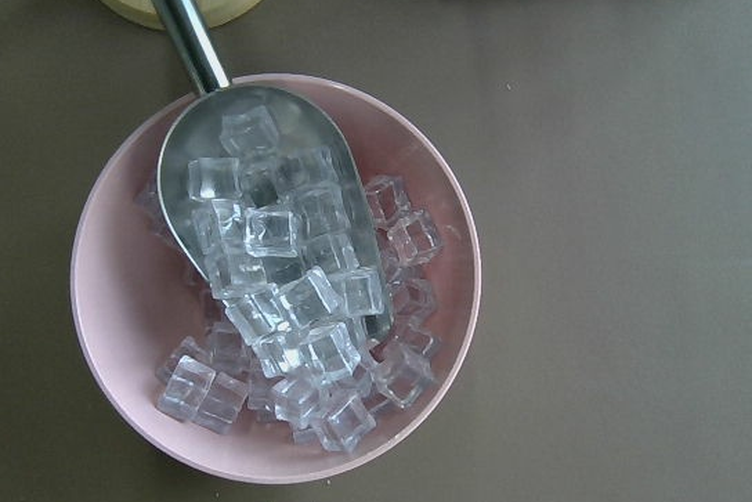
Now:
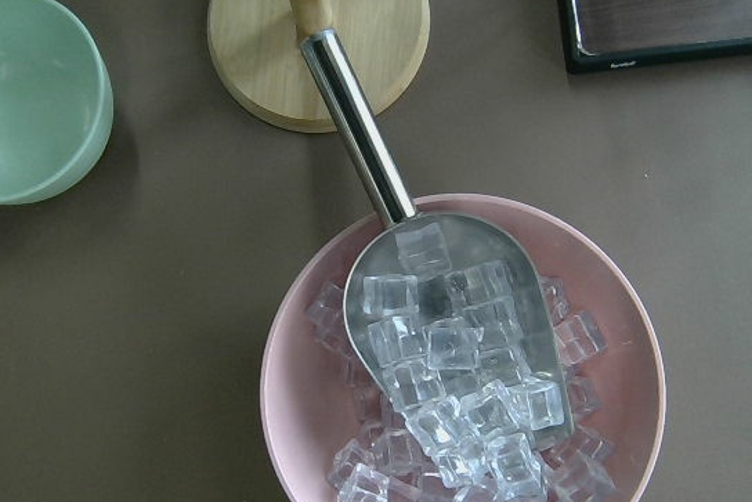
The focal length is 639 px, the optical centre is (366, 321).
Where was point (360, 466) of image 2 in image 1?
[185, 359]
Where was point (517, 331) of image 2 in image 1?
[343, 220]
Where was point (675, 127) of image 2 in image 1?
[540, 39]
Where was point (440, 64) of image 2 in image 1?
out of view
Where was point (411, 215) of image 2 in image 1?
[224, 86]
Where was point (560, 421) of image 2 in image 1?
[380, 310]
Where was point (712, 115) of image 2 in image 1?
[578, 28]
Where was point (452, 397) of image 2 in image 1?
[273, 285]
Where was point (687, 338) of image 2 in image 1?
[542, 251]
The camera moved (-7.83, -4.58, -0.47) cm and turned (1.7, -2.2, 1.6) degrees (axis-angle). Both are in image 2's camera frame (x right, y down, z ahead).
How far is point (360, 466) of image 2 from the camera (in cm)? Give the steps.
Match in image 1: (185, 359)
Lens distortion: small
Corrected for the turn = (185, 359) rotated by (-1.7, 2.2, -1.6) degrees = (212, 382)
Shift in x = 212 - 360 = -148 px
Pixels from centre = 212 - 366 = -154 px
Depth = (focal length × move right - pixels from centre × move ahead) / shift = (639 × (-7.83) - (-154) × (-0.47)) / (-148) = (-5003.37 - 72.38) / (-148) = -5075.75 / (-148) = 34.3 cm
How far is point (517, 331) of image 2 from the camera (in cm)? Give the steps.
Match in image 1: (343, 220)
Lens distortion: small
Corrected for the turn = (343, 220) rotated by (-1.7, 2.2, -1.6) degrees = (365, 240)
Shift in x = 365 - 517 = -152 px
Pixels from centre = 365 - 366 = -1 px
Depth = (focal length × move right - pixels from centre × move ahead) / shift = (639 × (-7.83) - (-1) × (-0.47)) / (-152) = (-5003.37 - 0.47) / (-152) = -5003.84 / (-152) = 32.9 cm
